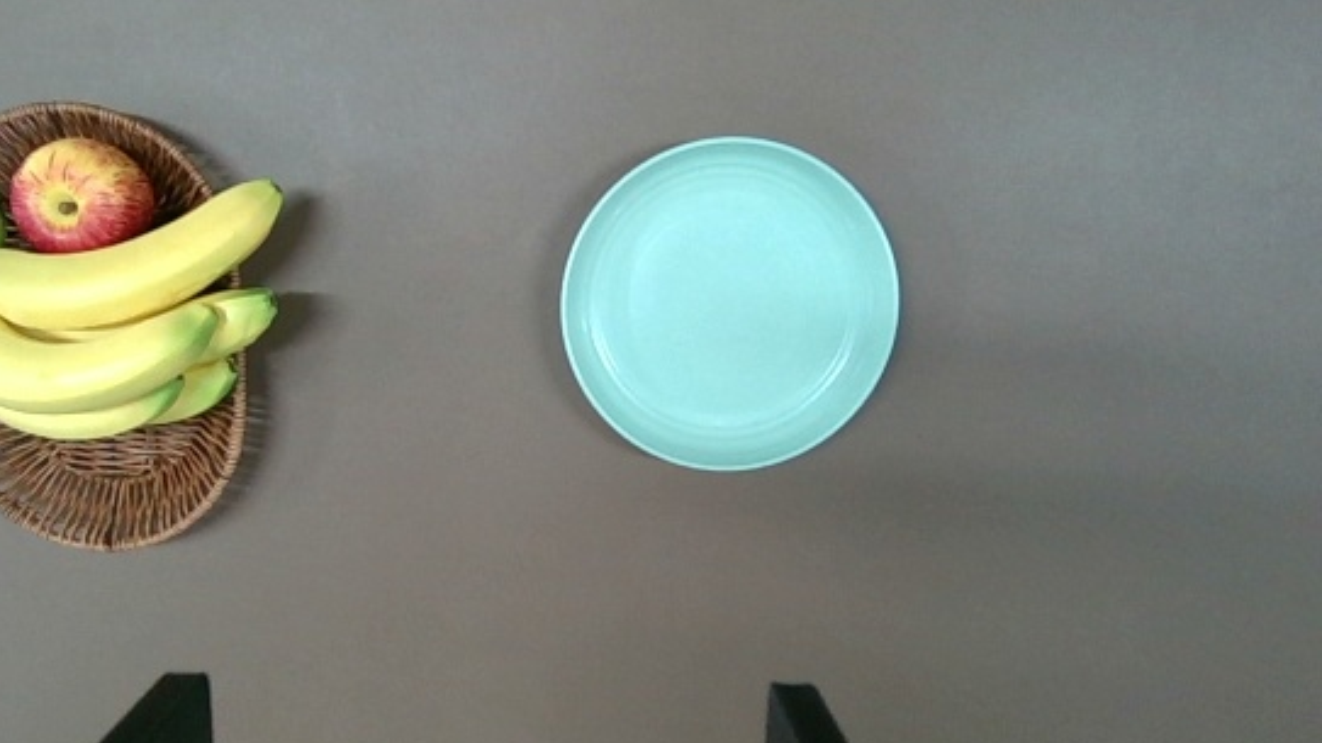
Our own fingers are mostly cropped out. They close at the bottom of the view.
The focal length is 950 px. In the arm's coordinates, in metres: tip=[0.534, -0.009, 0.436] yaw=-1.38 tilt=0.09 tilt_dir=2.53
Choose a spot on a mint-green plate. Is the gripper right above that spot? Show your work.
Mint-green plate: at (729, 300)
Going straight down, the gripper lands at: (577, 379)
Offset right in the image ≈ 0.092 m
Offset up in the image ≈ 0.044 m
Image right, in the arm's axes = (cos(yaw), sin(yaw)) = (cos(-1.38), sin(-1.38)) = (0.190, -0.982)
Image up, in the arm's axes = (-sin(yaw), cos(yaw)) = (0.982, 0.190)
Move = offset right * image right + offset up * image up = 0.092 * (0.190, -0.982) + 0.044 * (0.982, 0.190) = (0.061, -0.082) m
Goal = tip + move = (0.534, -0.009) + (0.061, -0.082) = (0.595, -0.091) m
Distance to move = sqrt(0.061^2 + (-0.082)^2) = 0.102 m
Lined up (within 0.02 m)? 0.102 >= 0.02, so no
